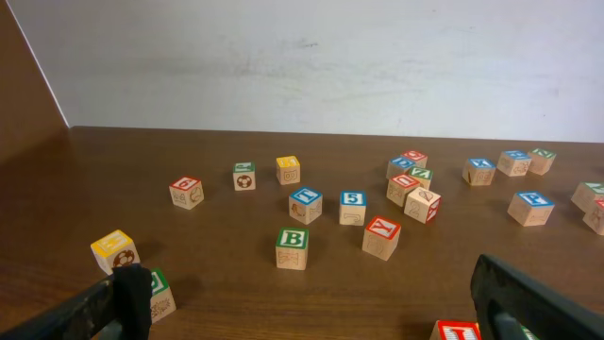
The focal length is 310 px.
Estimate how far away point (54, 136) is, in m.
0.616
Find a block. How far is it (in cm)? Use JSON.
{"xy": [382, 230], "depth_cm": 32.5}
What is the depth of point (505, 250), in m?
0.342
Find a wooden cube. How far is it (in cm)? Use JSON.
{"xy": [114, 249], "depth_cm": 30.0}
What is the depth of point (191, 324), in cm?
26.4
